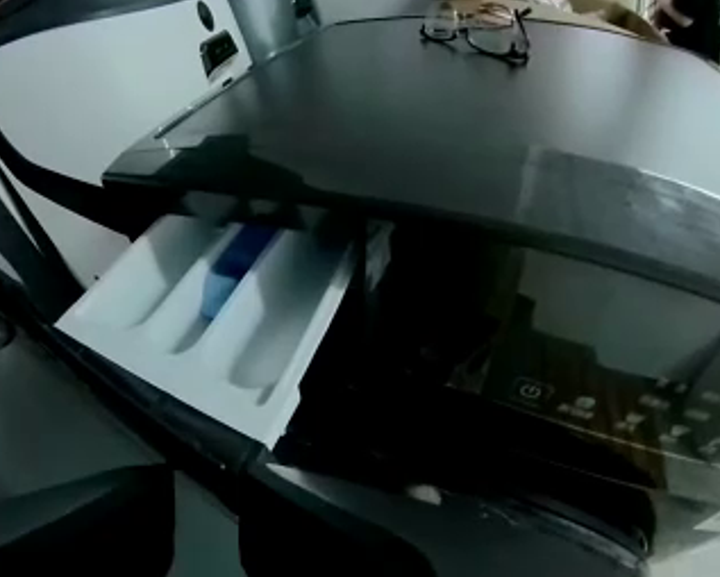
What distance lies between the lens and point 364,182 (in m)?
0.145

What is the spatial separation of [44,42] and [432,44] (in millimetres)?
451

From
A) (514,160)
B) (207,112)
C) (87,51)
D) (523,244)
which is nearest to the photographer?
(523,244)

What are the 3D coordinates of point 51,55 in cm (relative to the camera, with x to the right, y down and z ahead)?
(-34.4, -30.5, 25.4)

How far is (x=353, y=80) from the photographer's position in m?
0.252

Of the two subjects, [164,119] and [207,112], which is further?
[164,119]

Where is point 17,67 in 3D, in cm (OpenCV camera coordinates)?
(-39.9, -30.5, 24.1)

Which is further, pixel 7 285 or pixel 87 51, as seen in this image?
pixel 87 51

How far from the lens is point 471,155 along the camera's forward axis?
0.159m

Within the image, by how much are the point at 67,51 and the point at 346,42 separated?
0.347 metres

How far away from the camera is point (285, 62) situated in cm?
33.9

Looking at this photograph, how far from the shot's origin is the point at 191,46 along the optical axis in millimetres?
413

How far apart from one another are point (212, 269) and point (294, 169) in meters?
0.072

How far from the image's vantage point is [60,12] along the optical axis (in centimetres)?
23.6

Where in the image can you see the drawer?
(221,298)

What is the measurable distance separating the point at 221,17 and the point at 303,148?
0.569m

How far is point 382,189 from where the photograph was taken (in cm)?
14.1

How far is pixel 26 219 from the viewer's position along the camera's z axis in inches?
15.77
